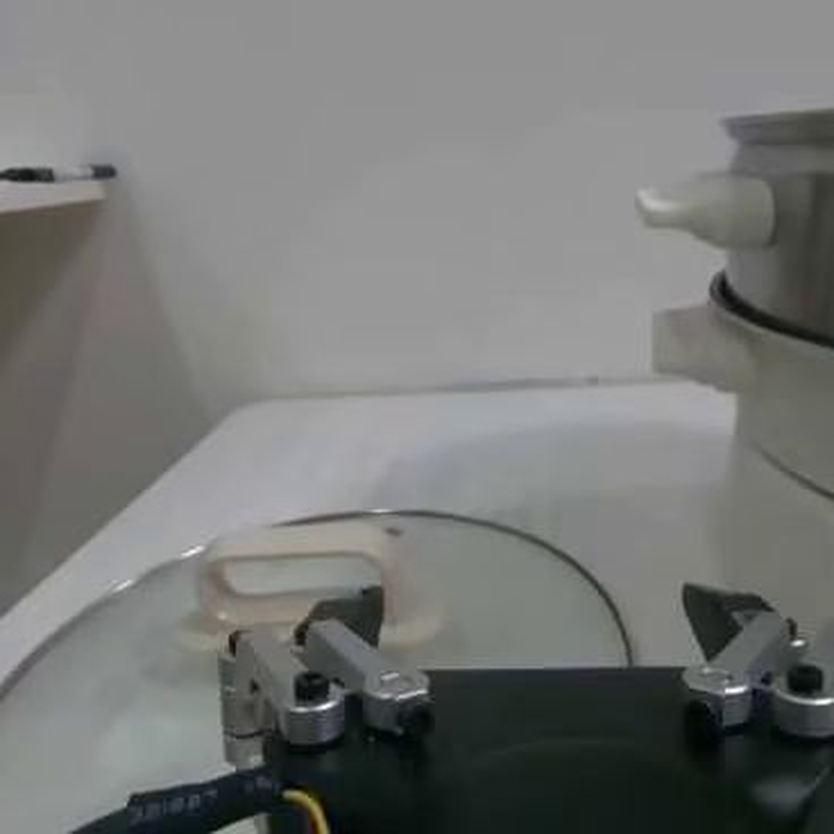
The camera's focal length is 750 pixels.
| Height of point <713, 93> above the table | 236 mm |
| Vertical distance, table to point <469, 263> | 114 mm |
